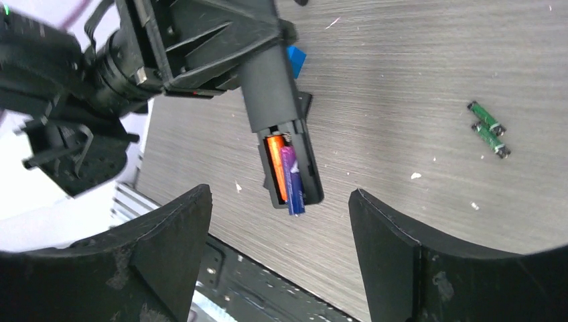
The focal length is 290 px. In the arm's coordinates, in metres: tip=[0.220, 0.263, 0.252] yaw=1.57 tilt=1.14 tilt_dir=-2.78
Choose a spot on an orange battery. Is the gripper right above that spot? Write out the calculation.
Orange battery: pixel (274, 141)
Where the gripper would land: (323, 196)
Error right in the image ≈ -0.025 m
Error up in the image ≈ 0.036 m
Image right, in the arm's axes = (cos(yaw), sin(yaw)) = (cos(1.57), sin(1.57)) = (0.001, 1.000)
Image up, in the arm's axes = (-sin(yaw), cos(yaw)) = (-1.000, 0.001)
Move = error right × image right + error up × image up = -0.025 × (0.001, 1.000) + 0.036 × (-1.000, 0.001) = (-0.036, -0.025) m
Target = tip + move = (0.220, 0.263) + (-0.036, -0.025) = (0.184, 0.238) m
Length of the move = √((-0.036)² + (-0.025)²) = 0.044 m
Lined up (within 0.02 m)? 0.044 ≥ 0.02, so no
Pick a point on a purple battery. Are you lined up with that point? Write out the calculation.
Purple battery: pixel (295, 189)
Where the gripper would land: (323, 196)
Error right in the image ≈ -0.012 m
Error up in the image ≈ 0.004 m
Image right, in the arm's axes = (cos(yaw), sin(yaw)) = (cos(1.57), sin(1.57)) = (0.001, 1.000)
Image up, in the arm's axes = (-sin(yaw), cos(yaw)) = (-1.000, 0.001)
Move = error right × image right + error up × image up = -0.012 × (0.001, 1.000) + 0.004 × (-1.000, 0.001) = (-0.004, -0.012) m
Target = tip + move = (0.220, 0.263) + (-0.004, -0.012) = (0.216, 0.251) m
Length of the move = √((-0.004)² + (-0.012)²) = 0.013 m
Lined up (within 0.02 m)? 0.013 < 0.02, so yes
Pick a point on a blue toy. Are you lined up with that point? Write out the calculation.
Blue toy: pixel (297, 56)
Where the gripper would land: (323, 196)
Error right in the image ≈ -0.133 m
Error up in the image ≈ 0.205 m
Image right, in the arm's axes = (cos(yaw), sin(yaw)) = (cos(1.57), sin(1.57)) = (0.001, 1.000)
Image up, in the arm's axes = (-sin(yaw), cos(yaw)) = (-1.000, 0.001)
Move = error right × image right + error up × image up = -0.133 × (0.001, 1.000) + 0.205 × (-1.000, 0.001) = (-0.205, -0.133) m
Target = tip + move = (0.220, 0.263) + (-0.205, -0.133) = (0.015, 0.130) m
Length of the move = √((-0.205)² + (-0.133)²) = 0.244 m
Lined up (within 0.02 m)? 0.244 ≥ 0.02, so no
